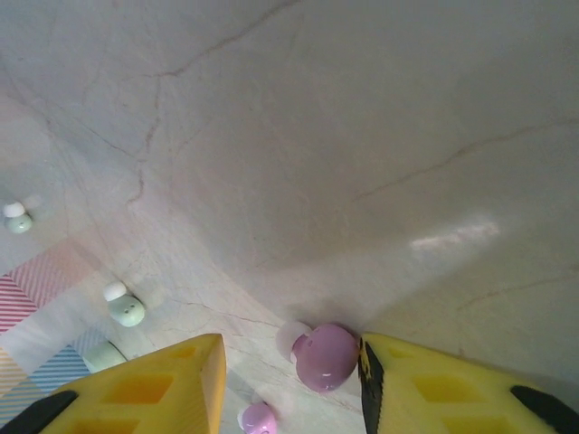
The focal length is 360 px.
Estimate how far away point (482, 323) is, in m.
0.067
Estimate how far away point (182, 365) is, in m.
0.073
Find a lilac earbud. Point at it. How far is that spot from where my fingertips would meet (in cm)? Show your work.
Where the fingertips would meet: at (290, 352), depth ≈ 9.3 cm
Lilac earbud: at (324, 353), depth ≈ 9.0 cm
Ahead = object depth − fingertip depth = 9.0 − 9.3 = -0.3 cm
Right of the fingertips ≈ 0.8 cm
Down from the fingertips ≈ -0.1 cm
Distance = √(ahead² + right² + down²) = √((-0.3)² + 0.8² + (-0.1)²) = 0.9 cm
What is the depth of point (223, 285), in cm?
12.4
